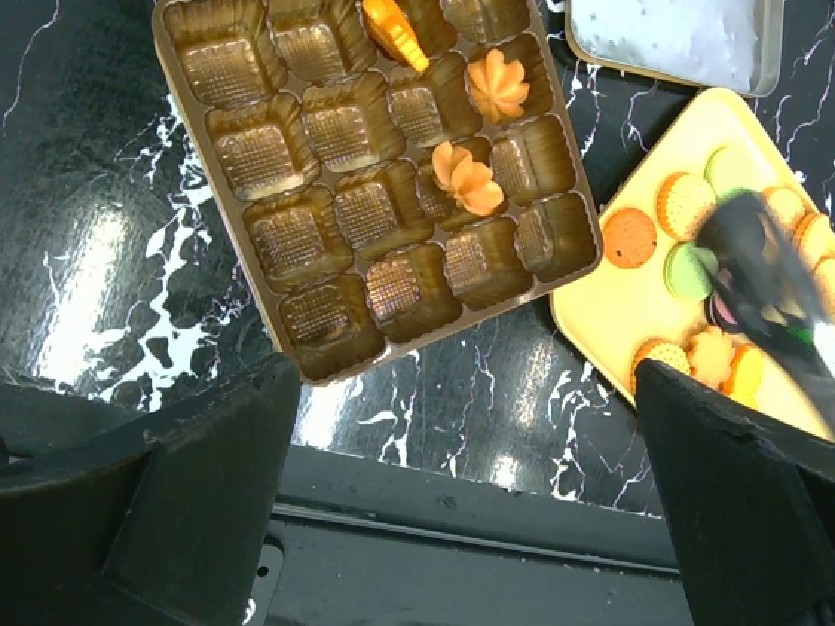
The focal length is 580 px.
Drag the orange flower cookie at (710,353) horizontally toward the nearest side edge of the frame. Which of its sides is at the front, left or right? Answer: right
If you counted objects on each side of the photo's vertical midline, which side's count, right or left, would leave out the orange flower cookie? Answer: left
